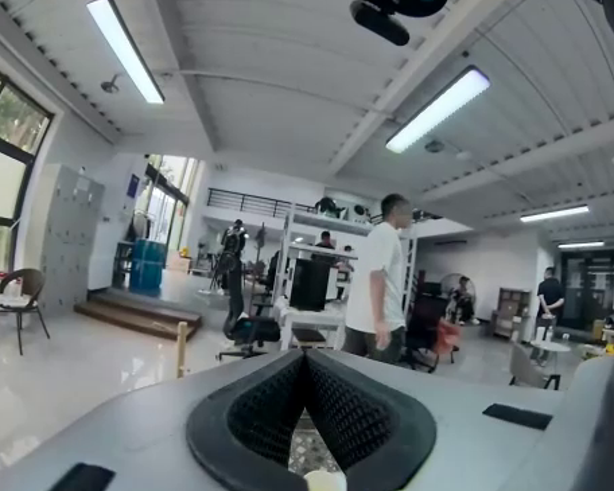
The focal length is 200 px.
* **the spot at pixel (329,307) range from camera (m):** 2.20
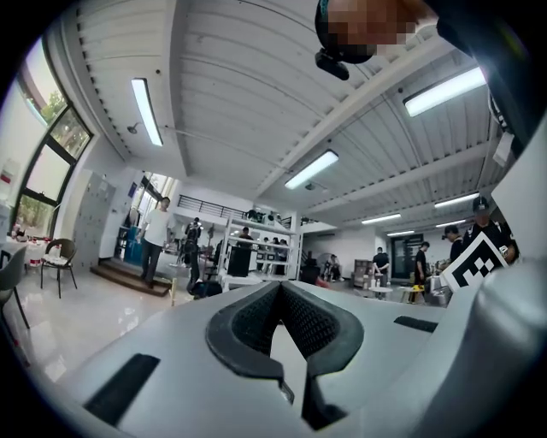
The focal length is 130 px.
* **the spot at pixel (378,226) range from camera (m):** 4.89
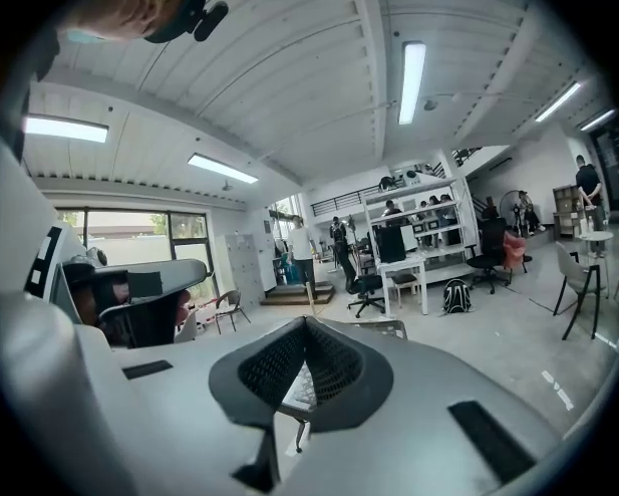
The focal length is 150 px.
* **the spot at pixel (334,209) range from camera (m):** 7.20
